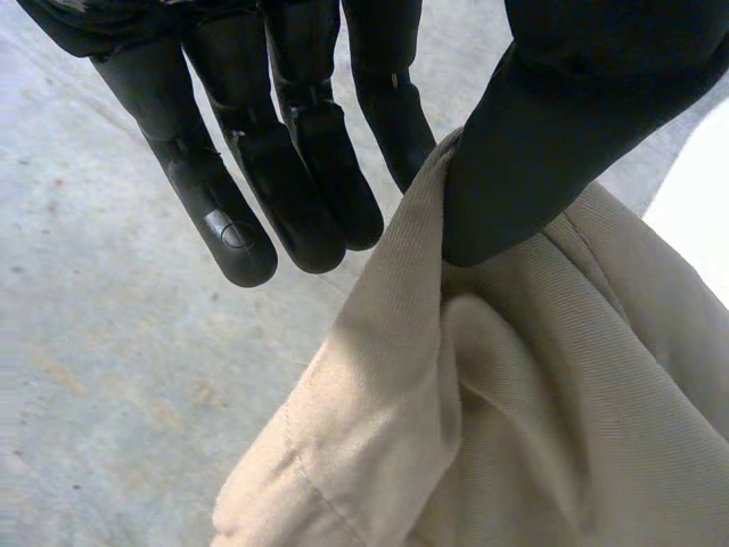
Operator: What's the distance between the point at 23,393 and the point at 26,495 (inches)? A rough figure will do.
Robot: Around 5 inches
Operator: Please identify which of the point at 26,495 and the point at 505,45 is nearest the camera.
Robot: The point at 26,495
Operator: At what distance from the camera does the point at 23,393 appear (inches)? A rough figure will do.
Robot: Around 24 inches
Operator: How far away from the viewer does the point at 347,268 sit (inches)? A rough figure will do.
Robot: Around 28 inches
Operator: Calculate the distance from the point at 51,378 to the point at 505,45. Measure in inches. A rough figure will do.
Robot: Around 36 inches
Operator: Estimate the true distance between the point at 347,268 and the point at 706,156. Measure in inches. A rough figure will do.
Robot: Around 23 inches
